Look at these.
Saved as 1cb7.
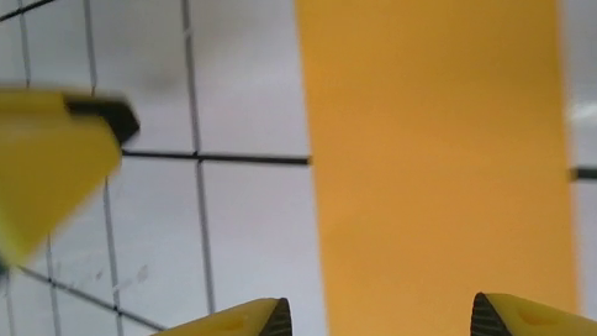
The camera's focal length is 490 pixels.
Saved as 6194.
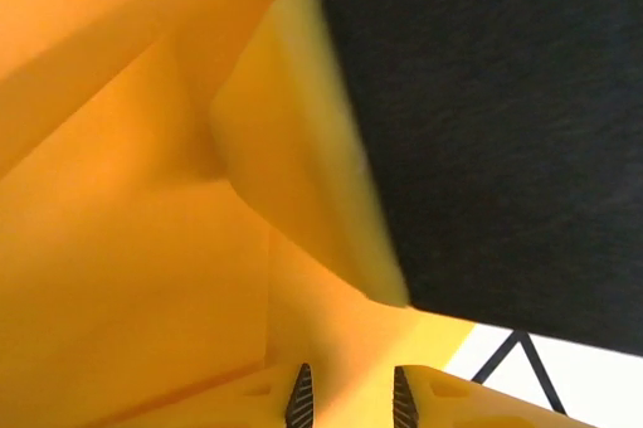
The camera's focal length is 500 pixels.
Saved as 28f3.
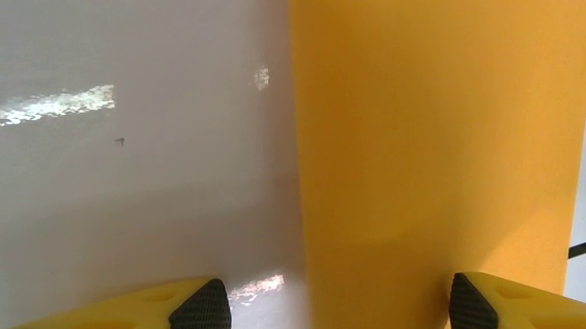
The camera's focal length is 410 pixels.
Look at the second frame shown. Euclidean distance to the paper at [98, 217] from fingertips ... 5.5 cm.
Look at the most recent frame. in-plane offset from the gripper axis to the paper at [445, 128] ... Right: 2.5 cm and up: 3.4 cm.
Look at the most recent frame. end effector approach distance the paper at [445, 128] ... 1.5 cm.
